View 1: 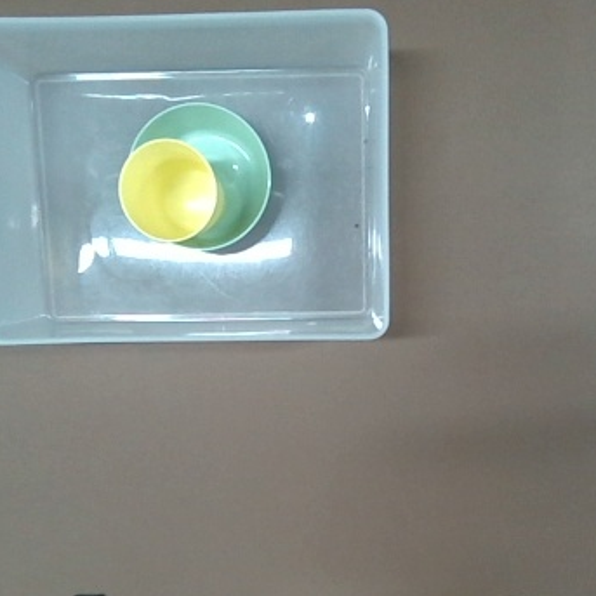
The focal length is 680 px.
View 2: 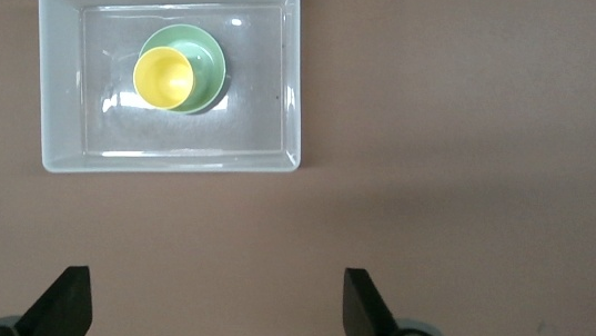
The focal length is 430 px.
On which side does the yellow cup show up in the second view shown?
Left.

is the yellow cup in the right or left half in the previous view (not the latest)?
Left.

